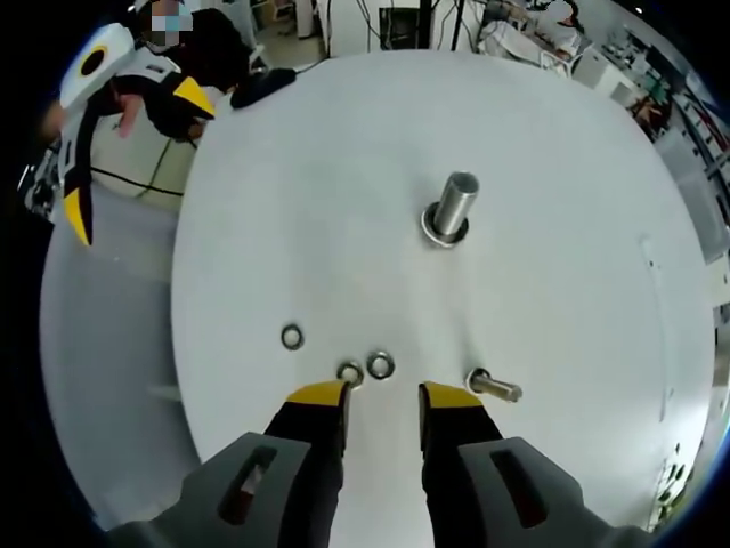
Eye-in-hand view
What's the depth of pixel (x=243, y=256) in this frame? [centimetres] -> 18.7 cm
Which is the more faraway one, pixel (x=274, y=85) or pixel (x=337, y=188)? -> pixel (x=274, y=85)
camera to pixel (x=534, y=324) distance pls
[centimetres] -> 15.9 cm
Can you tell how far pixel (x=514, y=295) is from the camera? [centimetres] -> 16.6 cm
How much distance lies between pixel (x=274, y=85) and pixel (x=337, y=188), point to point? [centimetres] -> 24.5 cm
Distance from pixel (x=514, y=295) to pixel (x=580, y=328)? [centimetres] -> 8.0 cm
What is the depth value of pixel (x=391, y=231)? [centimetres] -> 18.5 cm
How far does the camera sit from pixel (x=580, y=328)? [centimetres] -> 15.4 cm
